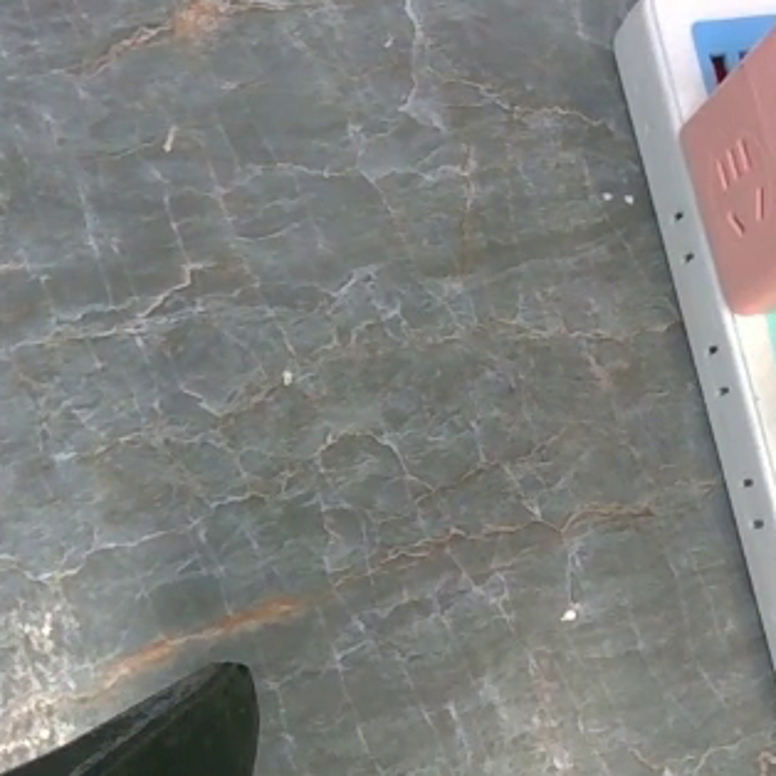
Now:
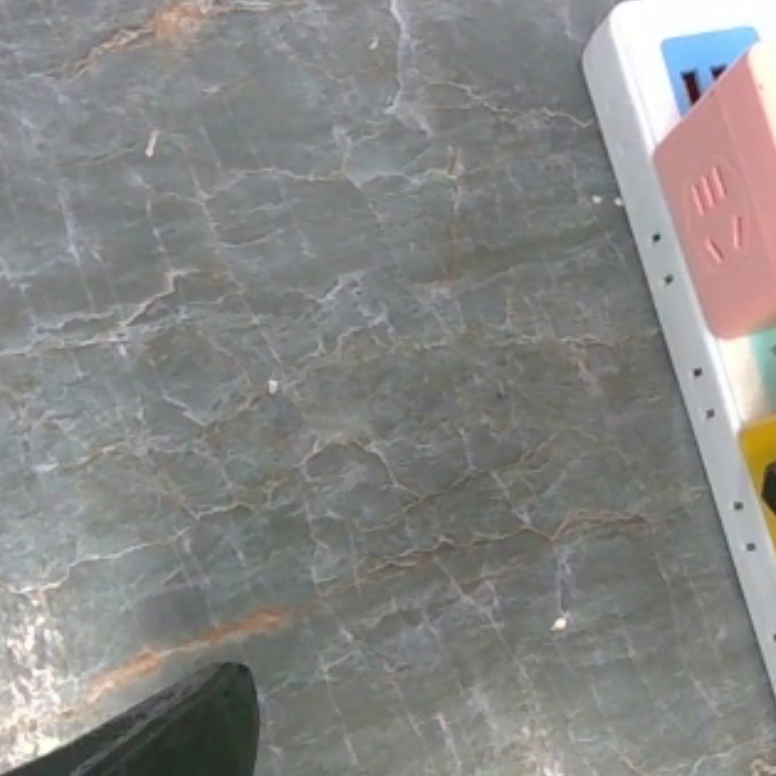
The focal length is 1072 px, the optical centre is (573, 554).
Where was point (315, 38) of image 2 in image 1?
[330, 36]
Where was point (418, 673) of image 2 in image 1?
[429, 663]
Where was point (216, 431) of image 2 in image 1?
[231, 422]
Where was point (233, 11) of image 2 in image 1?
[250, 9]
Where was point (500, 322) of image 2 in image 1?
[511, 317]
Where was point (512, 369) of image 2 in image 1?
[523, 363]
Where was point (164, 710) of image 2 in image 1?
on the gripper
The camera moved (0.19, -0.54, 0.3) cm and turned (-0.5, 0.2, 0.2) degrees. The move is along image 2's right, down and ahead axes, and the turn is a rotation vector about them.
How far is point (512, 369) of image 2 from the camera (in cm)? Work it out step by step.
Match in image 1: (523, 363)
Lens distortion: small
Corrected for the turn = (523, 363) rotated by (0.5, -0.2, -0.2) degrees = (518, 353)
Parallax in y = 353 - 369 = -16 px
Pixels from centre = 353 - 554 = -201 px
Depth = (focal length · move down - pixels from centre · move ahead) / parallax = (1072 · (-0.54) - (-201) · 0.3) / (-16) = (-578.88 - (-60.3)) / (-16) = -518.58 / (-16) = 32.4 cm
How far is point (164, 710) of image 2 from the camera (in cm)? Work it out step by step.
Match in image 1: it moves with the camera, so can't triangulate
Depth by eye ≈ 12.2 cm
